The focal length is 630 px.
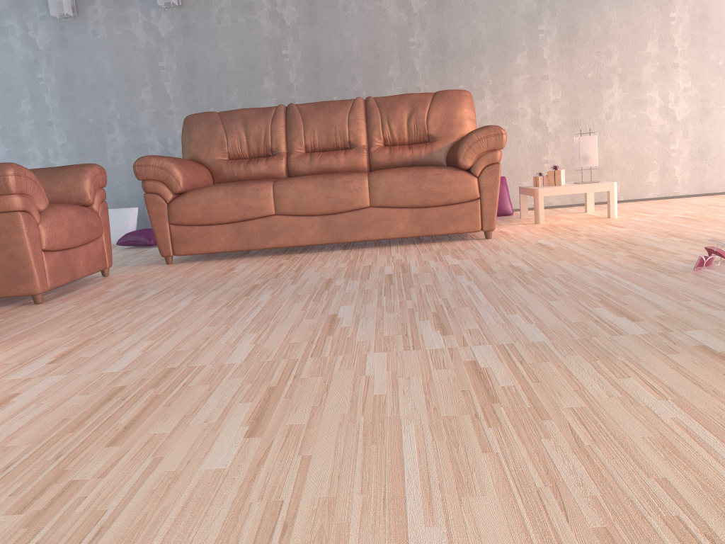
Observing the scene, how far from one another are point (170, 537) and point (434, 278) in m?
1.87

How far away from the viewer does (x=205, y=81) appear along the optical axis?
5280 millimetres

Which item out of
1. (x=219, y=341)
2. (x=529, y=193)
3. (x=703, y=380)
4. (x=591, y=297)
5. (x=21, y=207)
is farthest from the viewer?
(x=529, y=193)

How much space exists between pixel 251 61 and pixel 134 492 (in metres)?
4.77

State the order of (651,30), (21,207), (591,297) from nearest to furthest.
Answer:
1. (591,297)
2. (21,207)
3. (651,30)

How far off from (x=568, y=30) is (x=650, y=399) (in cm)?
465

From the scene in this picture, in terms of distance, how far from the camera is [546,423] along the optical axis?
1117 millimetres

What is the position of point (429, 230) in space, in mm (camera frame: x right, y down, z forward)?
(392, -243, 3676)

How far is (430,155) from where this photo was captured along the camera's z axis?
419 cm

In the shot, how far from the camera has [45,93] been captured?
17.5 feet

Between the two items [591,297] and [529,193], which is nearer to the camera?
[591,297]

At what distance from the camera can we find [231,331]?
78.2 inches

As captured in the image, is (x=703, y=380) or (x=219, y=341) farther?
(x=219, y=341)

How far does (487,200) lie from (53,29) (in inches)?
158

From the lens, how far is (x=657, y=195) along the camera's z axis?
209 inches

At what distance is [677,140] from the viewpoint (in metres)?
5.22

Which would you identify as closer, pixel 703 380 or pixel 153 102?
pixel 703 380

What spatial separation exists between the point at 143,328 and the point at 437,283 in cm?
111

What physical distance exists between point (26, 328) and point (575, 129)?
4.43 metres

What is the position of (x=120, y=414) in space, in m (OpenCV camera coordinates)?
(-0.52, 0.30, 1.34)

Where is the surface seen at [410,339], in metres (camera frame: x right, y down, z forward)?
(0.13, 0.19, 1.72)

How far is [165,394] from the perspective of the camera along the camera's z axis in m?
1.45

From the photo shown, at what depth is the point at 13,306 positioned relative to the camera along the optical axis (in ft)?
9.18
